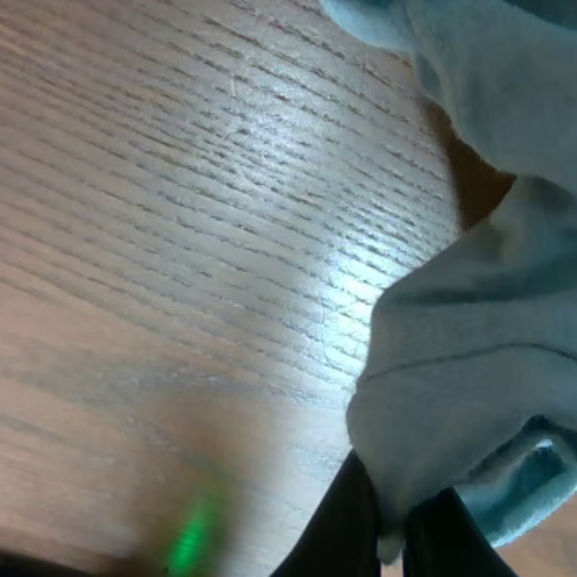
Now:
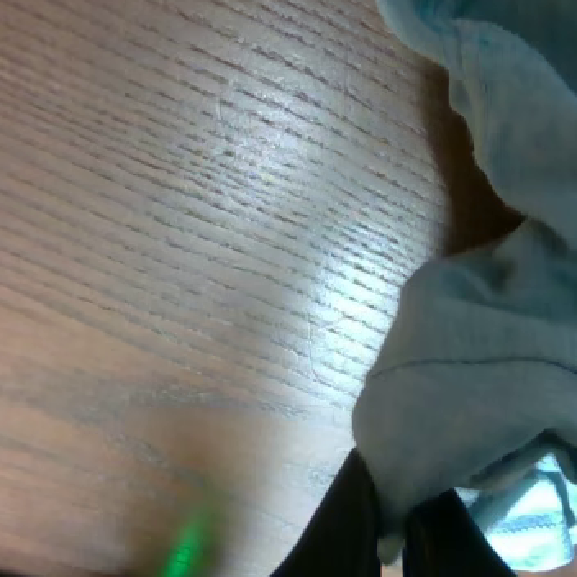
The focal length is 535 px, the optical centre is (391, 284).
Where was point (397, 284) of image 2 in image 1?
[411, 266]
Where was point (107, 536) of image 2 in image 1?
[116, 520]
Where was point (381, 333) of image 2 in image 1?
hidden
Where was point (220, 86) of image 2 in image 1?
[235, 60]
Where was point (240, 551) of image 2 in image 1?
[247, 536]
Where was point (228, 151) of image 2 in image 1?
[242, 129]
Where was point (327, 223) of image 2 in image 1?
[341, 204]
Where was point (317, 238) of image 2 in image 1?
[331, 219]
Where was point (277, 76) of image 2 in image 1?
[294, 51]
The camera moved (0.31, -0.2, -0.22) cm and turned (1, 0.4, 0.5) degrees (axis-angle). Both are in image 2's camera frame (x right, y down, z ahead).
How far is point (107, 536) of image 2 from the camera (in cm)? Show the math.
In image 1: (116, 520)
Lens distortion: small
Corrected for the turn = (116, 520) rotated by (-1, -0.4, -0.5) degrees = (111, 535)
Disparity in x = 111 - 107 = 4 px, too small to triangulate
Depth by eye ≈ 24.1 cm
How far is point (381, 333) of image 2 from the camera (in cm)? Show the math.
In image 1: hidden, so can't triangulate
Depth by eye ≈ 16.0 cm
